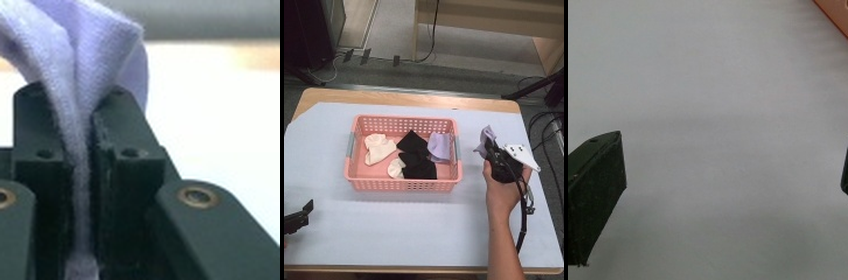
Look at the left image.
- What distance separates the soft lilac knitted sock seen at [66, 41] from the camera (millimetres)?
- That's 97 millimetres.
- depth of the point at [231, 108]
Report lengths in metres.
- Approximately 0.316 metres.
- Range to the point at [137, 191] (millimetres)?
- Approximately 80 millimetres.
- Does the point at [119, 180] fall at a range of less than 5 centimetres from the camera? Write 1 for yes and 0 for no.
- 0
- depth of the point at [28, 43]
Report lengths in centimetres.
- Its depth is about 9.3 centimetres.
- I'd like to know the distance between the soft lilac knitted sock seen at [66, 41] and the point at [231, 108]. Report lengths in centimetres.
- Estimated: 22.9 centimetres.
